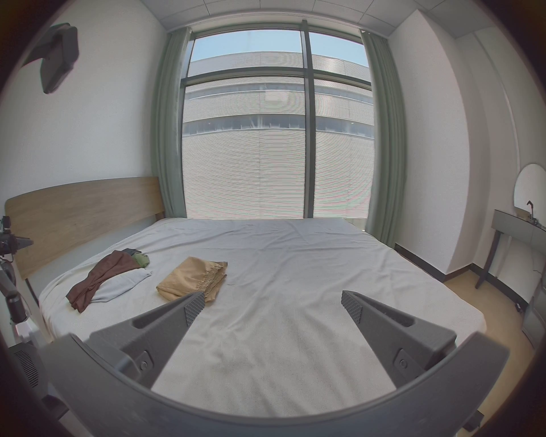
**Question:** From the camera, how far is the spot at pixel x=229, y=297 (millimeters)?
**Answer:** 468 mm

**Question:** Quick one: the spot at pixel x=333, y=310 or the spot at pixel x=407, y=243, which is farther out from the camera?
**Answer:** The spot at pixel x=407, y=243

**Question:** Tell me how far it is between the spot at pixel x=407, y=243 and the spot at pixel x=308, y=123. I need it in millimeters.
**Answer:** 1700 mm

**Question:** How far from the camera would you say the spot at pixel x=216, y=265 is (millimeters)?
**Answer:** 583 mm

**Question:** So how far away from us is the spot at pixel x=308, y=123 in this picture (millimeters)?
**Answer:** 1310 mm

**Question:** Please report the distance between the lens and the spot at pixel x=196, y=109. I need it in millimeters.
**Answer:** 1310 mm

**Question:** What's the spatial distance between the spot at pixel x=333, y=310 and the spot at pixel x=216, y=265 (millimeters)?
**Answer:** 472 mm

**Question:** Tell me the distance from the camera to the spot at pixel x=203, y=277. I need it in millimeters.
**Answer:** 511 mm

